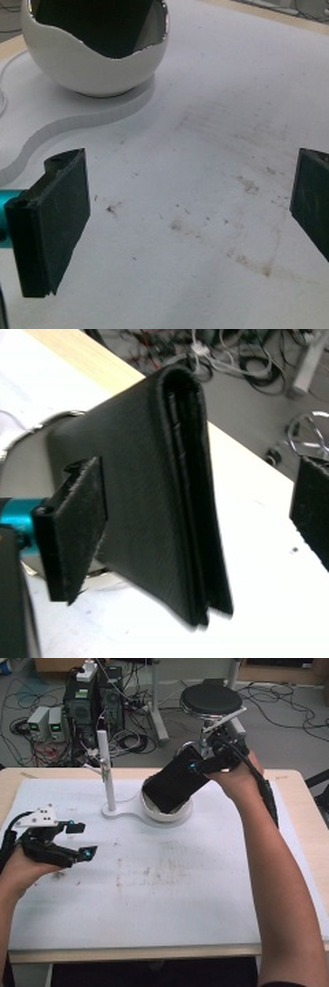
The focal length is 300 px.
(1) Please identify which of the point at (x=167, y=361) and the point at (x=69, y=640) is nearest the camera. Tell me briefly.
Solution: The point at (x=69, y=640).
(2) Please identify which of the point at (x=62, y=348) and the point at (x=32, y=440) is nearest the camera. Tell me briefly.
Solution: The point at (x=32, y=440).
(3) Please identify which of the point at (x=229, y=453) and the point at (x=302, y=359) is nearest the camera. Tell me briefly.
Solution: The point at (x=229, y=453).
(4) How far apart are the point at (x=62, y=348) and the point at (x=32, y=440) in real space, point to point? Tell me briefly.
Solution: I'd say 24.4 cm.
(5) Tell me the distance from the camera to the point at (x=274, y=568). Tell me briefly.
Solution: 30.7 cm, roughly.
